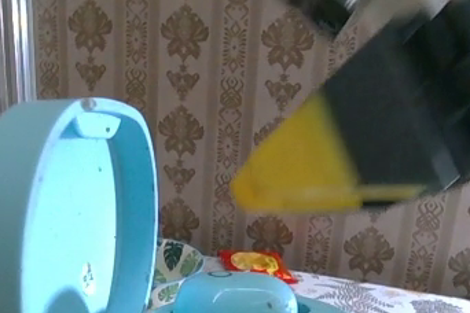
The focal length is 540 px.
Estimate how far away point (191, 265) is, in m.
0.62
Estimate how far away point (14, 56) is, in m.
0.77
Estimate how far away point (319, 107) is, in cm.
18.4
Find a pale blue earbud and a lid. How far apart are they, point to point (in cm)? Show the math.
Pale blue earbud: pixel (219, 305), depth: about 8.7 cm
Lid: pixel (54, 239), depth: about 7.5 cm
Gap in the image plane: about 2.5 cm
Depth gap = 8.7 - 7.5 = 1.2 cm
Distance = sqrt(gap in the image plane^2 + depth gap^2) = sqrt(2.5^2 + 1.2^2) = 2.8 cm
